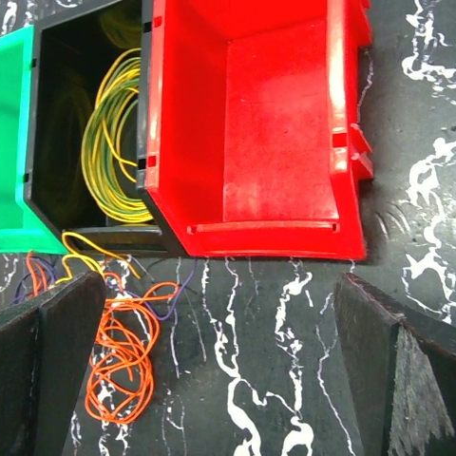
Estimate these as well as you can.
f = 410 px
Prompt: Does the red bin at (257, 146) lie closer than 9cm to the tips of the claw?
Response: Nope.

